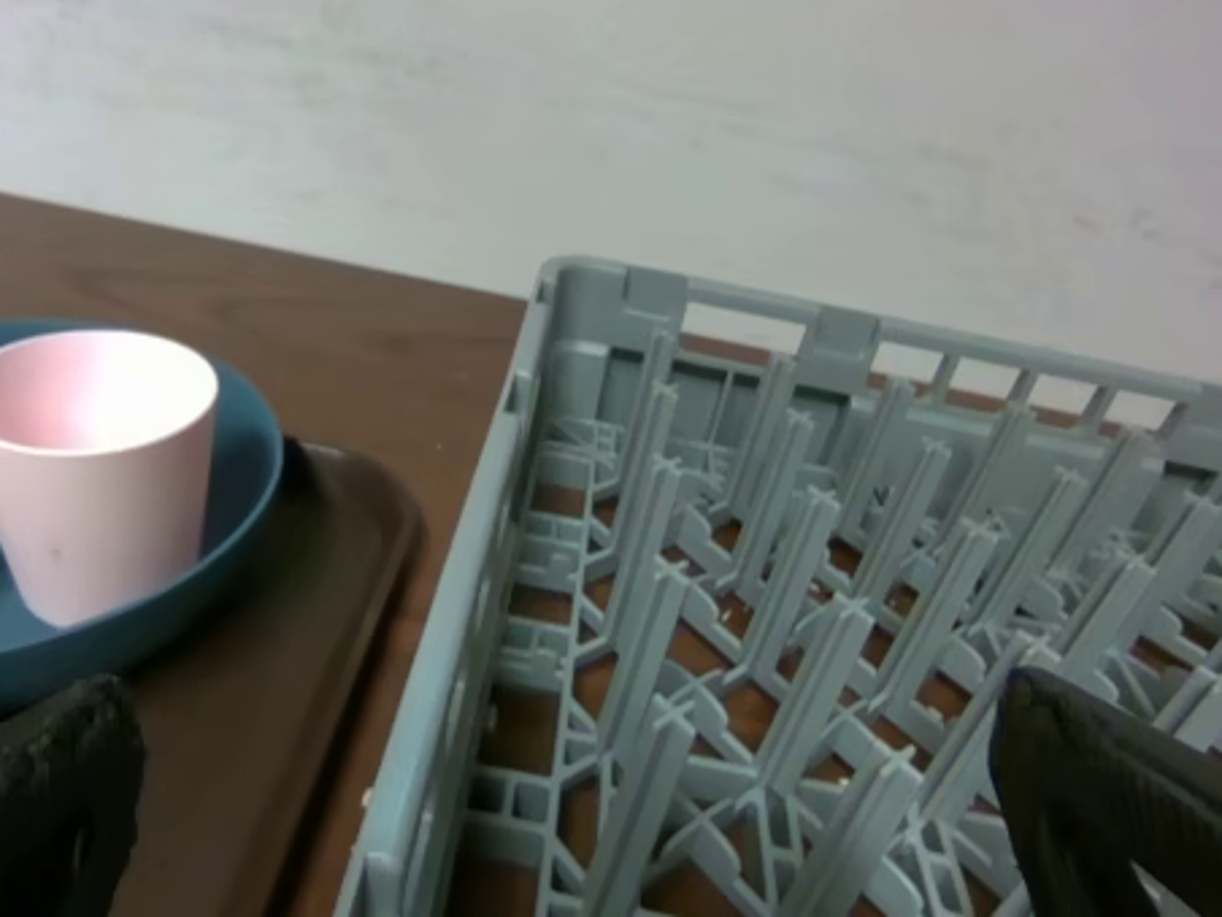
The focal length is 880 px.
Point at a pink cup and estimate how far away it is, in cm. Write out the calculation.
Pixel: (82, 404)
Opposite edges: (64, 334), (153, 592)
Size in the image = √((153 - 64)² + (592 - 334)²) = 273 px
Actual size ≈ 9.3 cm
Depth = focal length × actual size / size in the image = 880 × 9.3 / 273 = 30.0 cm
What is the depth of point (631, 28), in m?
0.519
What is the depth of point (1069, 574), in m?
0.399
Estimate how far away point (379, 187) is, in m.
0.583
